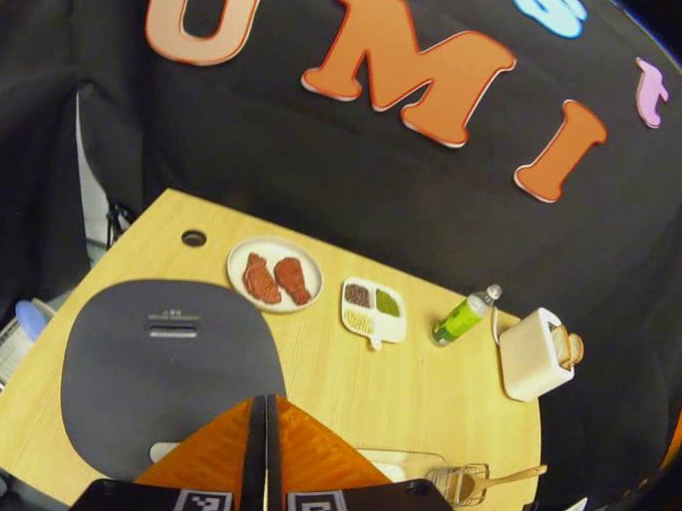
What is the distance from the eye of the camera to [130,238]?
612 mm

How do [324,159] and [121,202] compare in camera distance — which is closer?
[324,159]

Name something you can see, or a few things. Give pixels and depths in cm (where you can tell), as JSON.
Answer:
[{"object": "green bottle", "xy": [463, 316], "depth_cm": 68.5}, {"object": "wooden table", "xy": [423, 401], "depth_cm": 60.8}, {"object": "white toaster", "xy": [534, 356]}, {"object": "wooden spoon", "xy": [508, 477]}, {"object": "small divided dish", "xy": [373, 311], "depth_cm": 73.7}, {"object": "dark grey rice cooker", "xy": [171, 371]}]

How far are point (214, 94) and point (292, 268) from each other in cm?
48.2

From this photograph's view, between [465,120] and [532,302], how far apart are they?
78.4cm

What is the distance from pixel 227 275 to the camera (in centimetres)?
65.3

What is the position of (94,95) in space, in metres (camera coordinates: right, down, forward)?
(-0.594, -0.488, 0.543)

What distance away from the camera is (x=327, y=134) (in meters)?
0.65

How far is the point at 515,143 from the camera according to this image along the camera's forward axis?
626 mm

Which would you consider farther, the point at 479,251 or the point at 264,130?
the point at 479,251

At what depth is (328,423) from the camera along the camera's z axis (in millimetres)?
492

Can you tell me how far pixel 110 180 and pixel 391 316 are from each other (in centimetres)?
91.9

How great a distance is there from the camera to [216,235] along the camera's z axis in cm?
73.6

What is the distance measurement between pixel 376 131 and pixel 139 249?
0.59 meters

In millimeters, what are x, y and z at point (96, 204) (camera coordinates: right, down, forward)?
(-909, -231, 942)

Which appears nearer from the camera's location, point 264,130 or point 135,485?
point 135,485

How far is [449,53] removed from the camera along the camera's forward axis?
493mm

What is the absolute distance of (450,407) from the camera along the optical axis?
0.62 metres
